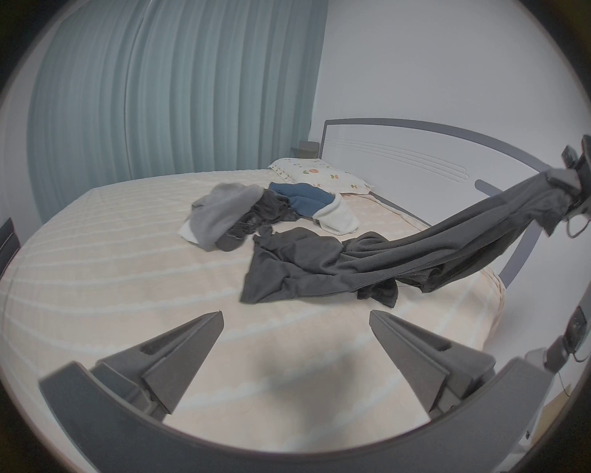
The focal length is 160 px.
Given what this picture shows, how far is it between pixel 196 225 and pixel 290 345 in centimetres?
29.7

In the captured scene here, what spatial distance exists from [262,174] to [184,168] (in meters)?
0.79

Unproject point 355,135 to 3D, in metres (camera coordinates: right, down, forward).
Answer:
(0.398, -0.655, 0.902)

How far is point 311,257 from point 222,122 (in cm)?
145.7

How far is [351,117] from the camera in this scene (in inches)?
35.97

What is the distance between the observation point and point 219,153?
1.25 metres

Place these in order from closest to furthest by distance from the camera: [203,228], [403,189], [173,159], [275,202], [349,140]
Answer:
[203,228], [275,202], [403,189], [349,140], [173,159]

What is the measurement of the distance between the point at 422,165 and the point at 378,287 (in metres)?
0.65

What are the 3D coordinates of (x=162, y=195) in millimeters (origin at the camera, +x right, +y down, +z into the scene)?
(-602, -184, 589)

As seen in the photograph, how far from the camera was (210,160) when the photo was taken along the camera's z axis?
1.25 meters

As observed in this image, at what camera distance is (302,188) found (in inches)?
19.12

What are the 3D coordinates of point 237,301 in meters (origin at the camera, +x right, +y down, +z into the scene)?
(-0.095, 0.108, 0.245)

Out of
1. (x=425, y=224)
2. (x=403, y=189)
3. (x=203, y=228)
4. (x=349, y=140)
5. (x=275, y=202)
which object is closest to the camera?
(x=203, y=228)

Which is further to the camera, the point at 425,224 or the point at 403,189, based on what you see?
the point at 403,189

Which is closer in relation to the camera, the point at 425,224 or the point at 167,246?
the point at 167,246

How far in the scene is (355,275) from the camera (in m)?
0.21

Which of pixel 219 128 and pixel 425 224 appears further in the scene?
pixel 219 128

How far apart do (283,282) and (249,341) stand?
107 mm

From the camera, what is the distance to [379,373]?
0.514 ft

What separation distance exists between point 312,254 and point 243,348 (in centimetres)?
18.7

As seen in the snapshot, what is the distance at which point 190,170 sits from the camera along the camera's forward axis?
121.3cm

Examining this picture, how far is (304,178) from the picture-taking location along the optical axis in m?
0.75

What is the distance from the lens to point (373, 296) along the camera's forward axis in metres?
0.27
